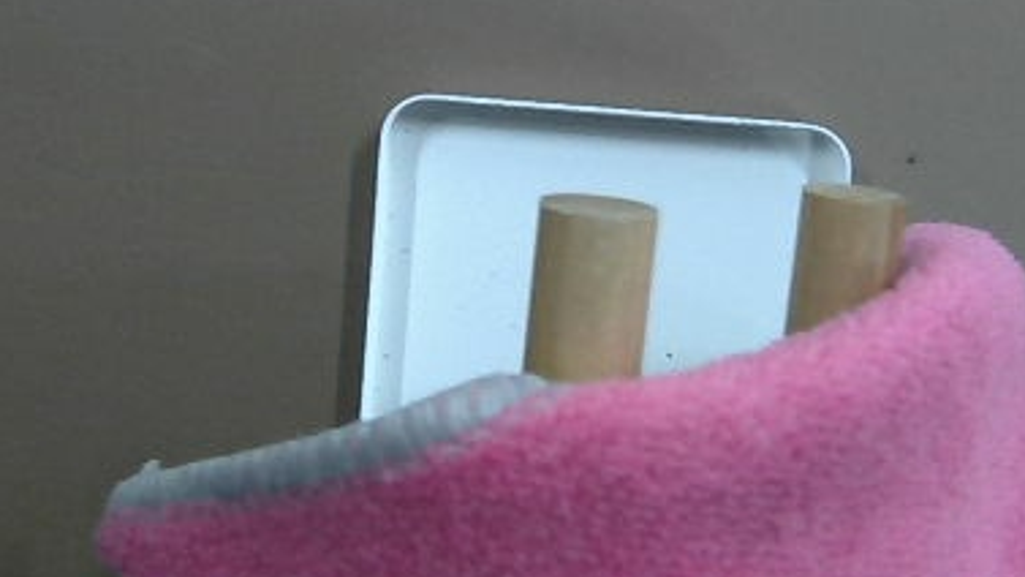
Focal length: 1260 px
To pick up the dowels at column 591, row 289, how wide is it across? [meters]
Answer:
0.015 m
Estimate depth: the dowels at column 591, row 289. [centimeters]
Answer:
15.2 cm
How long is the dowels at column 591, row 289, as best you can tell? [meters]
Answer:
0.023 m
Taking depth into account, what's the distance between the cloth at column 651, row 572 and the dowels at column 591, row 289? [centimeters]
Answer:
3.5 cm
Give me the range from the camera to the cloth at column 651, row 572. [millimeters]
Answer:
154 mm
